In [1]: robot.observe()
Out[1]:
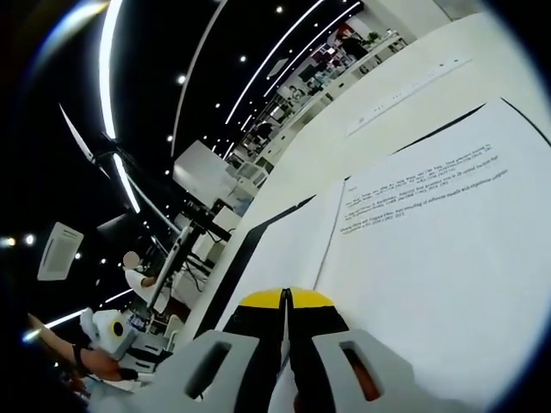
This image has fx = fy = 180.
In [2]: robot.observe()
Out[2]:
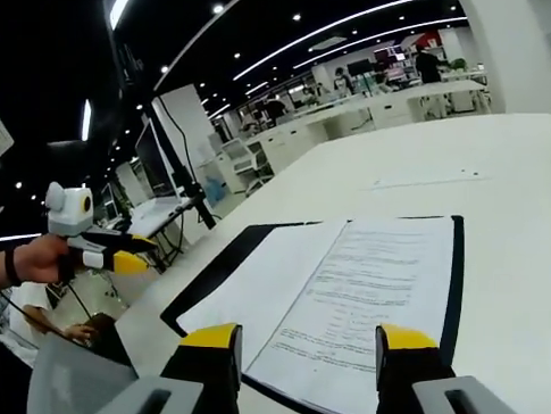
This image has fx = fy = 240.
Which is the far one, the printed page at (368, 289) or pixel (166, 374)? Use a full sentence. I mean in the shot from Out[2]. Comparing how far the printed page at (368, 289) and pixel (166, 374) are from the camera, the farther is the printed page at (368, 289).
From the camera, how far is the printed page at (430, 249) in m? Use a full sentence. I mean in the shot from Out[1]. Looking through the camera, the printed page at (430, 249) is about 0.071 metres away.
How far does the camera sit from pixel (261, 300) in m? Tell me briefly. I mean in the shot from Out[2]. Along the camera's viewing axis, pixel (261, 300) is 0.329 metres out.
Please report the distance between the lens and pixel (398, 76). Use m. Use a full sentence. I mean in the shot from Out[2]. The estimated depth of pixel (398, 76) from the camera is 3.907 metres.
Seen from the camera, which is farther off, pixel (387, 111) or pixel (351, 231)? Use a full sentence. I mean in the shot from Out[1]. Of the pair pixel (387, 111) and pixel (351, 231), the one farther out is pixel (387, 111).
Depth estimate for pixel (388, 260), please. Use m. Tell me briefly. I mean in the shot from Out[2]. Along the camera's viewing axis, pixel (388, 260) is 0.284 metres out.
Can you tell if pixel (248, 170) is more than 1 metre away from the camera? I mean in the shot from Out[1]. yep
